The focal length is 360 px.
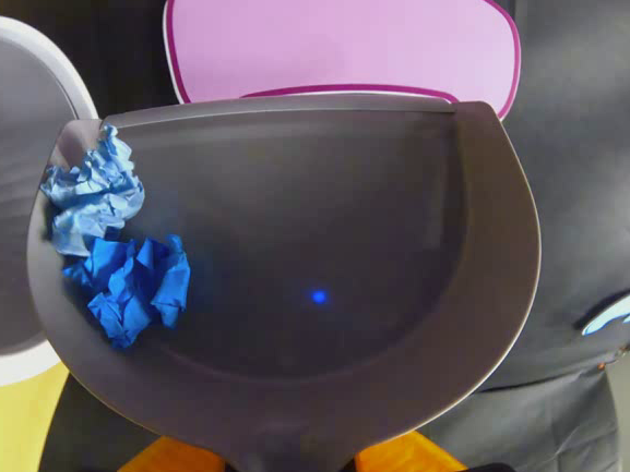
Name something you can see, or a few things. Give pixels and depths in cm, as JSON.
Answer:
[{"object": "dustpan", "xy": [327, 278], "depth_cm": 13.5}]

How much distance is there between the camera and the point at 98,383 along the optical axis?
89 millimetres

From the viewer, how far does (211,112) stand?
0.132 m

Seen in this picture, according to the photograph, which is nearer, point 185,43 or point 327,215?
point 327,215

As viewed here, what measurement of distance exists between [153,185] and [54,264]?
0.056 m

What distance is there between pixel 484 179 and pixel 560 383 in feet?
1.772

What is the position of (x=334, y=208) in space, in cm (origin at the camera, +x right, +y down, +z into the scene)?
(0.8, -1.2, 13.8)

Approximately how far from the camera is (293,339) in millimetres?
130

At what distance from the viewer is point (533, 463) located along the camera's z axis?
36.3 centimetres

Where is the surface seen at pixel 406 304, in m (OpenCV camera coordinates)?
(0.038, 0.031, 0.136)

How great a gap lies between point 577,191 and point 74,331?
0.394m

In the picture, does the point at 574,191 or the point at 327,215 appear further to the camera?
the point at 574,191

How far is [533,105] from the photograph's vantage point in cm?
22.4

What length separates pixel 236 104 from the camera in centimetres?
13.2

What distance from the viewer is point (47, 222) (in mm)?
109

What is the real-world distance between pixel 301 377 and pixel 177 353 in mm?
51

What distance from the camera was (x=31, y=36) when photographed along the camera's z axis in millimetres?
132

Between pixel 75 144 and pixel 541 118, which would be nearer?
pixel 75 144
